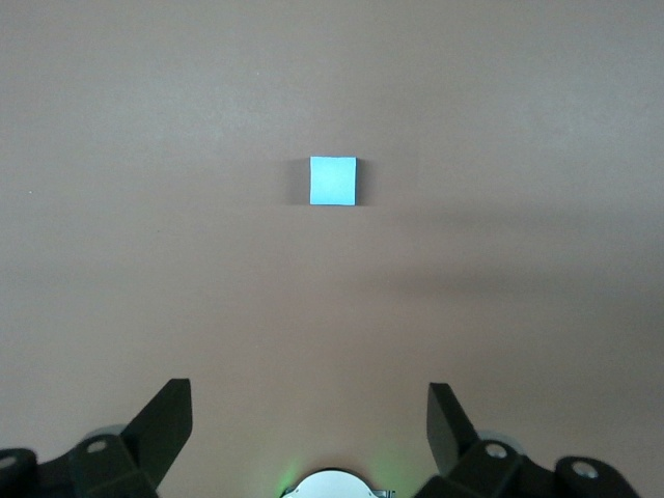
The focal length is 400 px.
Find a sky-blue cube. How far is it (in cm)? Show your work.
Pixel: (333, 173)
Edge pixels: (333, 157), (333, 204)
Span in pixels = 204 - 157 = 47 px
Physical span ≈ 6.1 cm
Distance from the camera = focal length · physical span / span in pixels = 400 · 6.1 / 47 = 51.9 cm
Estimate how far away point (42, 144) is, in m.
0.58
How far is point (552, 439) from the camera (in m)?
0.64
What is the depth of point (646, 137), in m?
0.54
